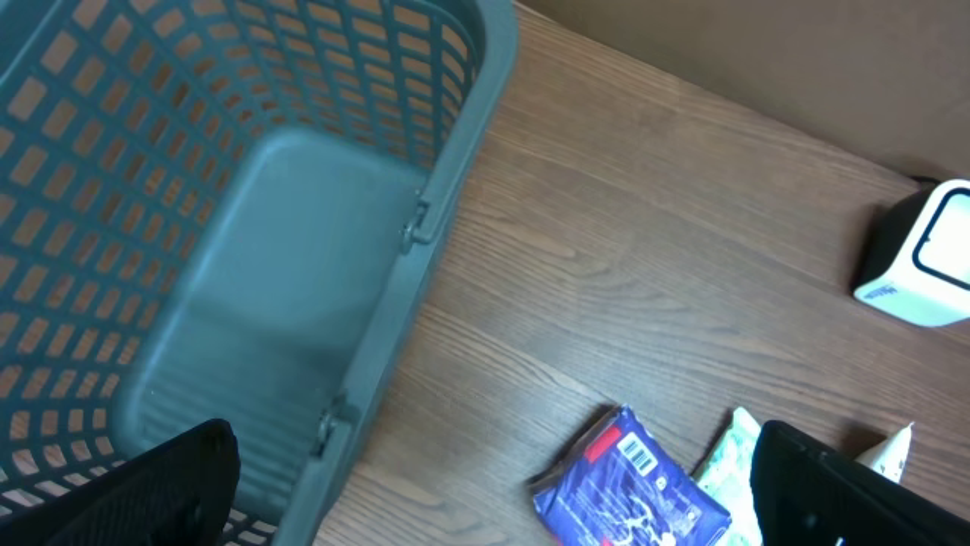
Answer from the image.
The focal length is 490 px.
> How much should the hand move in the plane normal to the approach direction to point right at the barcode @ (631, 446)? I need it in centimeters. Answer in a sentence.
Shift 12.5 centimeters right and 24.7 centimeters down.
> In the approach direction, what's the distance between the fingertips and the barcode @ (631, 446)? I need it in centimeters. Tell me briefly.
24.6 centimeters from the fingertips.
